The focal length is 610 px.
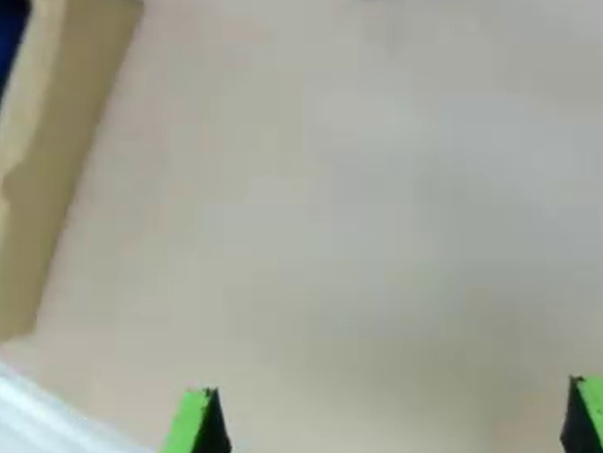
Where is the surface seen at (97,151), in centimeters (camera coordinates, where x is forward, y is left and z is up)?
(38.3, 13.3, 4.9)

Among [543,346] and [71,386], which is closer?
[543,346]

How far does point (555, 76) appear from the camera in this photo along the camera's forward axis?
0.306 metres

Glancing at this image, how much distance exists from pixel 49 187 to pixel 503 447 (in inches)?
12.34

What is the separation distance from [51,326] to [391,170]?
0.837ft

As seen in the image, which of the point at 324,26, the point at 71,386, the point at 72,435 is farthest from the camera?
the point at 72,435

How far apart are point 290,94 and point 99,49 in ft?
0.397

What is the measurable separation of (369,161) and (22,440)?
1.648 ft

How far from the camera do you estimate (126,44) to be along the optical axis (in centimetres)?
37.0

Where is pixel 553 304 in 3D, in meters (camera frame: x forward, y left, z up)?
(0.313, -0.137, -0.042)

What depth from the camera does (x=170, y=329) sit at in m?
0.375

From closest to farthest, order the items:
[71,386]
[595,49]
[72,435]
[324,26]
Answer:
[595,49] → [324,26] → [71,386] → [72,435]

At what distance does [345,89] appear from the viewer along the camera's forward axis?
33.8 centimetres

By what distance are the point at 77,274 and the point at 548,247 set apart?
29.6cm

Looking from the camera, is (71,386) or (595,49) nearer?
(595,49)

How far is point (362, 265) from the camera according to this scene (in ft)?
1.117

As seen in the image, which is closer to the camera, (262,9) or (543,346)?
(543,346)

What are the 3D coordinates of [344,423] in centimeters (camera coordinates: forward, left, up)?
(34.8, -2.4, -11.6)

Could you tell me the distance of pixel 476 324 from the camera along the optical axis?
0.325 metres

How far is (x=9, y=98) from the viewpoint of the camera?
12.12 inches

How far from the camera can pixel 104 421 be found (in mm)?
394

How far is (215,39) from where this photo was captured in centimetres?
35.8

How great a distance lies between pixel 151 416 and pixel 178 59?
229 millimetres
